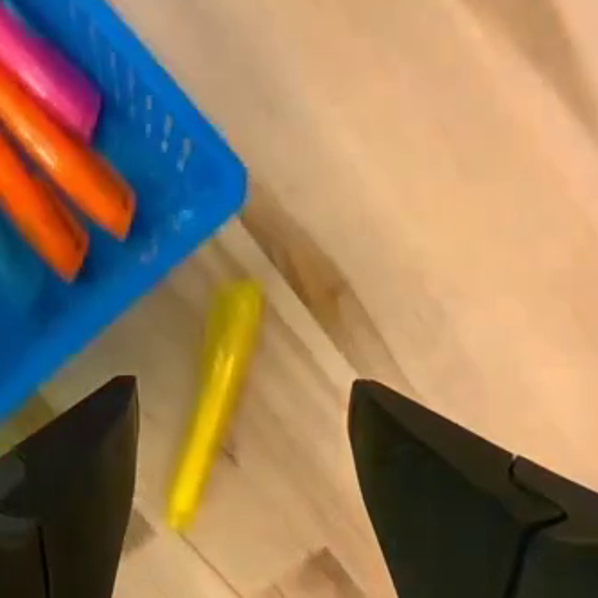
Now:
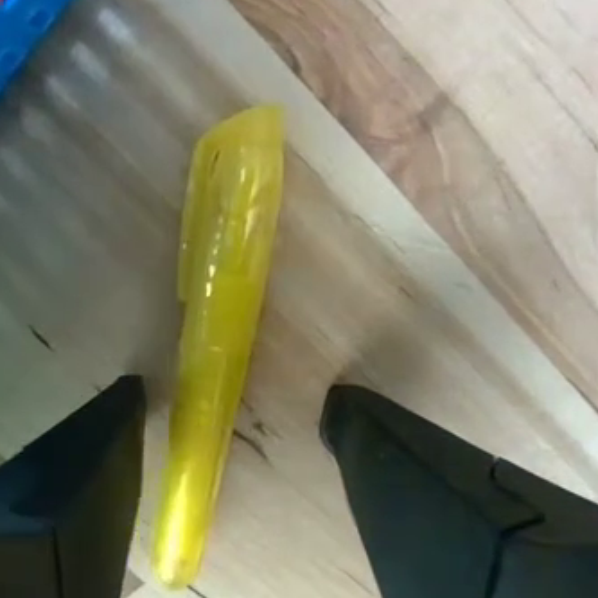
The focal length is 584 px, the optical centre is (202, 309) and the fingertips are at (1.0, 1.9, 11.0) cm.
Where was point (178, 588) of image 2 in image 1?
[179, 535]
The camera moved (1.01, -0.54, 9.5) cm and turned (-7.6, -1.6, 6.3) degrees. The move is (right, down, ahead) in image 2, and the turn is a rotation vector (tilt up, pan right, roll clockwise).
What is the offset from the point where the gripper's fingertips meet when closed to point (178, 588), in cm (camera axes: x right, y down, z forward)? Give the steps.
Same point in image 1: (179, 535)
Lens distortion: small
Corrected for the turn = (179, 535) rotated by (7.6, 1.6, -6.3) degrees = (216, 450)
Shift in y = 450 − 588 = -138 px
Pixels from centre = 450 − 309 = 141 px
Depth = (focal length × move down − pixels from centre × move ahead) ÷ shift = (584 × (-0.54) − 141 × 9.5) ÷ (-138) = (-315.36 − 1339.5) ÷ (-138) = -1654.86 ÷ (-138) = 12.0 cm
Right of the camera = (x − centre x) × depth ÷ focal length = (178 − 202) × 12.0 ÷ 584 = -0.5 cm
Down from the camera = (y − centre y) × depth ÷ focal length = (588 − 309) × 12.0 ÷ 584 = 5.7 cm
From the fingertips = (right, down, depth) − fingertips = (-0.5, 5.7, 12.0) − (1.0, 1.9, 11.0) = (-1.5, 3.8, 1.0) cm
Between the fingers? no
